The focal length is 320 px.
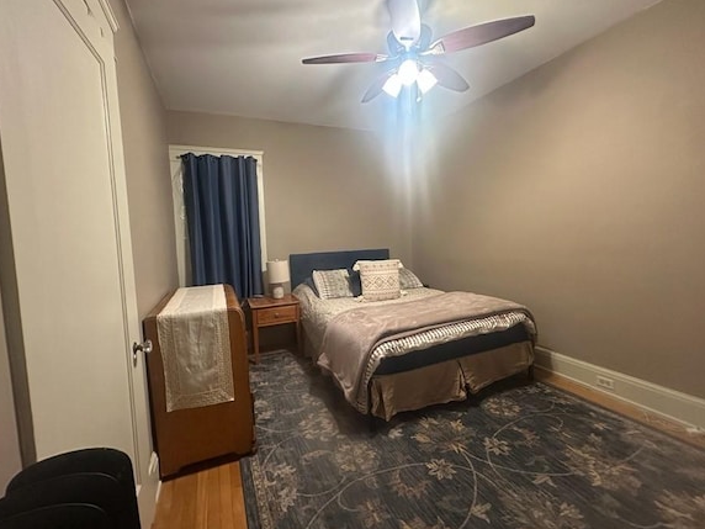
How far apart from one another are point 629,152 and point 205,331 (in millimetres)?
2934

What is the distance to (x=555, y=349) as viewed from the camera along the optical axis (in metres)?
2.78

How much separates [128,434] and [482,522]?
1525 millimetres

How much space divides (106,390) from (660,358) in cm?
308

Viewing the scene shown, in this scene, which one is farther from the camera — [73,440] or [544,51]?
[544,51]

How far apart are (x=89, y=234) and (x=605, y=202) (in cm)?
303

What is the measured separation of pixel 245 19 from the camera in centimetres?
190

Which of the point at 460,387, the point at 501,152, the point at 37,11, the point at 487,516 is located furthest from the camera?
the point at 501,152

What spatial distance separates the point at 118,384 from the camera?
1131 mm

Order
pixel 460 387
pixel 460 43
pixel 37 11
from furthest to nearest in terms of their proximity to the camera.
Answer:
pixel 460 387
pixel 460 43
pixel 37 11

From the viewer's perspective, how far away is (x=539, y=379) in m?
2.74

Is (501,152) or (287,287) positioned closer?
(501,152)

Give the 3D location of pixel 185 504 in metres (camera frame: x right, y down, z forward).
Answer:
(-0.81, 1.16, 1.48)

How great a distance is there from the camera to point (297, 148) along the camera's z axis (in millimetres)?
3645

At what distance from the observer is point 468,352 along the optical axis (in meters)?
2.35

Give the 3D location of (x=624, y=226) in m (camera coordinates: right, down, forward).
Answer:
(1.88, -0.27, 2.29)

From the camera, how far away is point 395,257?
4327 millimetres

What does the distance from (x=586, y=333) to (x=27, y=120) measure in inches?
130

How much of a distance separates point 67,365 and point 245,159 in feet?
9.61

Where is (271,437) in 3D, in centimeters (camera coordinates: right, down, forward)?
(-53, 111, 201)

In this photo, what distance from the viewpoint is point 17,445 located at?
1.96 ft

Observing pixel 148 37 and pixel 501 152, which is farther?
pixel 501 152

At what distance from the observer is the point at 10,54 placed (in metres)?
0.62
